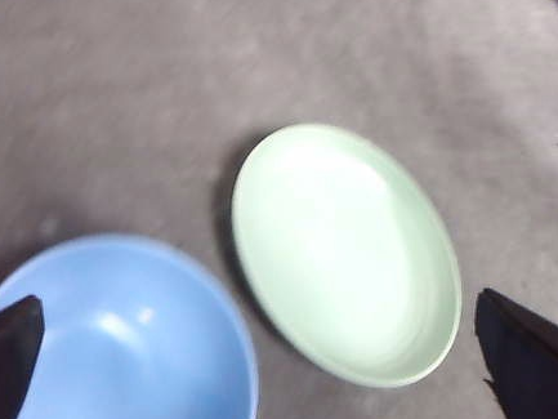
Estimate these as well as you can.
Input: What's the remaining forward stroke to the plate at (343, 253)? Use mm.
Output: ~285 millimeters
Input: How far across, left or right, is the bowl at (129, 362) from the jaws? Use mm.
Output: 74 millimeters to the left
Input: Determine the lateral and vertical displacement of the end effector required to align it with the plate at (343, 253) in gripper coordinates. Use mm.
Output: 60 millimeters to the right / 143 millimeters down
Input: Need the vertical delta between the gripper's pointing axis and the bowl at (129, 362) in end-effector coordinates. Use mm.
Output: 143 millimeters down
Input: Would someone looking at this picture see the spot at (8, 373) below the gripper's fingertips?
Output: yes
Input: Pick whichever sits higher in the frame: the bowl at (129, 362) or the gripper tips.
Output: the gripper tips
